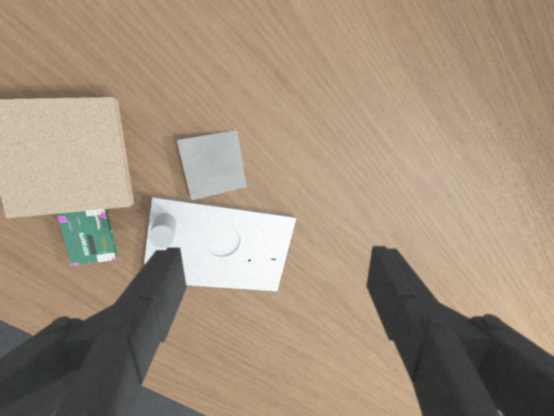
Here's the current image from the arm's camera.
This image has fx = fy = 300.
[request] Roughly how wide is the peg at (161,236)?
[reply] 28 millimeters
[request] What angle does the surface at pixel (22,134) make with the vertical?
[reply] 82 degrees
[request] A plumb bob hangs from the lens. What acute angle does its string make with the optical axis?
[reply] 23 degrees
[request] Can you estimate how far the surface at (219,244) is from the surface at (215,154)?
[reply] 127 millimeters
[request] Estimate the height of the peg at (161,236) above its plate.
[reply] 44 millimeters
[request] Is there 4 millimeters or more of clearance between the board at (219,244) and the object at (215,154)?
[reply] yep
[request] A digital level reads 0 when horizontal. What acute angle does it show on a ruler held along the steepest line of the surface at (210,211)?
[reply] 0 degrees
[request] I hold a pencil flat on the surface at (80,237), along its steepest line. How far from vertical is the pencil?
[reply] 90 degrees
